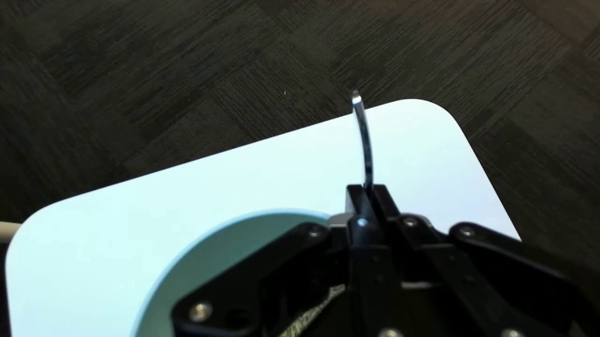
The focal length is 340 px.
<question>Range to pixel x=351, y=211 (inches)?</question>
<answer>5.8 in.</answer>
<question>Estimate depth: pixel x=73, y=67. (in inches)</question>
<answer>41.7 in.</answer>
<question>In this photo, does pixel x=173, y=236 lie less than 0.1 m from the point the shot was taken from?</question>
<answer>No.</answer>
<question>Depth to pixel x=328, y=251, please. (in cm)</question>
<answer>12.1 cm.</answer>
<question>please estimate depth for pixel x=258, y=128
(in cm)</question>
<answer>100.0 cm.</answer>
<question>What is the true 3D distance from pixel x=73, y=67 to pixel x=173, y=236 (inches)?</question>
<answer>42.3 in.</answer>
